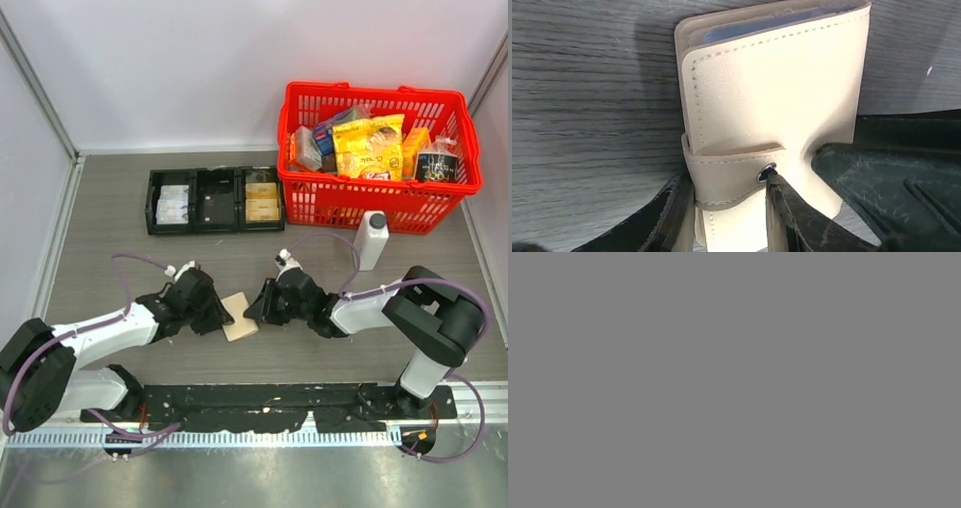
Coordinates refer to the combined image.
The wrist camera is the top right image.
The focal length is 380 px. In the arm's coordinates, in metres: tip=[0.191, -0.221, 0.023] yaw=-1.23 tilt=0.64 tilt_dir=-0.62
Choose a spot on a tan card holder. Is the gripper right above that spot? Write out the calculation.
Tan card holder: at (771, 90)
Where the gripper would land: (729, 181)
Offset right in the picture ≈ 0.011 m
Offset up in the picture ≈ 0.038 m
Picture right, in the arm's axes = (cos(yaw), sin(yaw)) = (cos(-1.23), sin(-1.23)) = (0.334, -0.942)
Picture up, in the arm's axes = (-sin(yaw), cos(yaw)) = (0.942, 0.334)
Move = offset right × picture right + offset up × picture up = 0.011 × (0.334, -0.942) + 0.038 × (0.942, 0.334) = (0.039, 0.002) m
New position = tip + move = (0.191, -0.221) + (0.039, 0.002) = (0.230, -0.219) m
Distance to move = √(0.039² + 0.002²) = 0.039 m
Lined up (within 0.02 m)? 0.039 ≥ 0.02, so no
